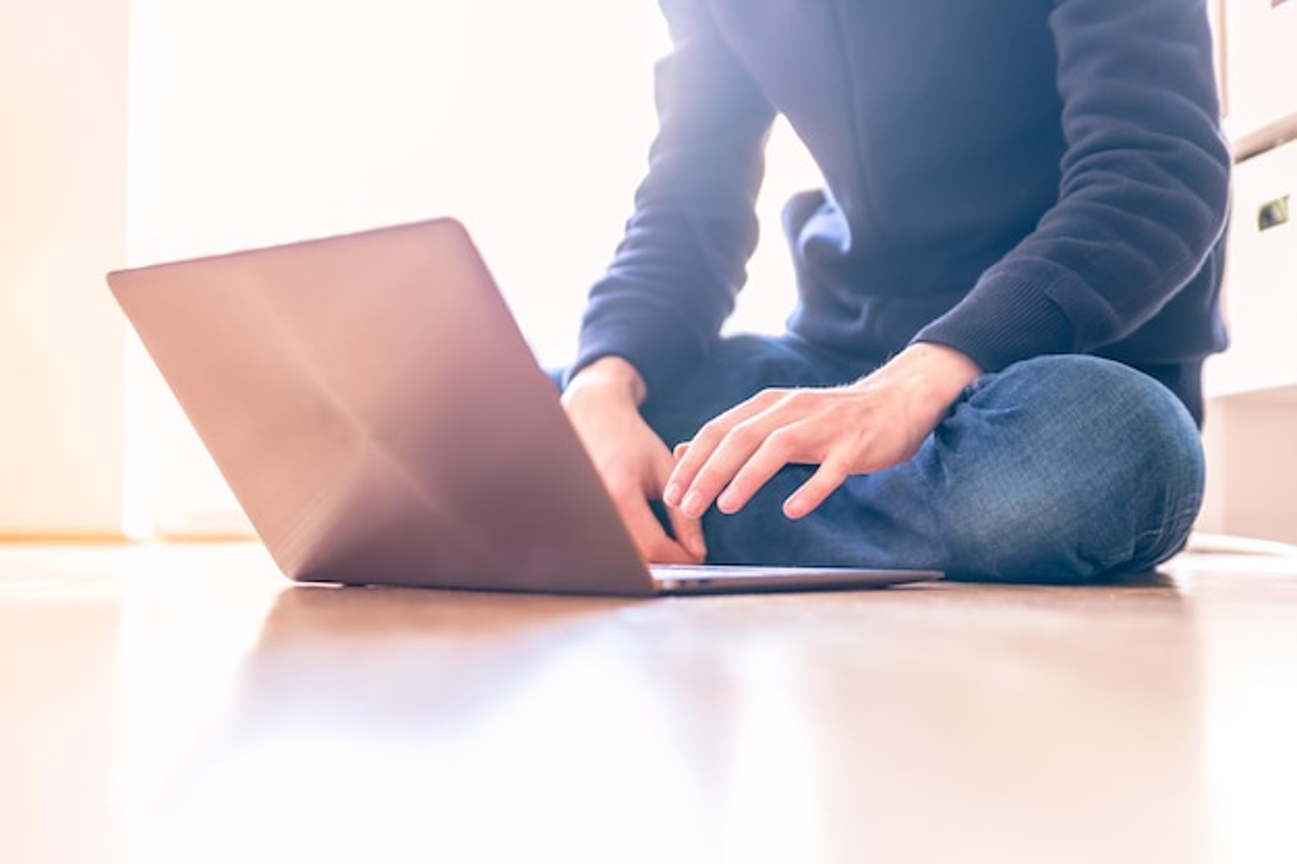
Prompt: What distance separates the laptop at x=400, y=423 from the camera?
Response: About 84.3 centimetres from the camera.

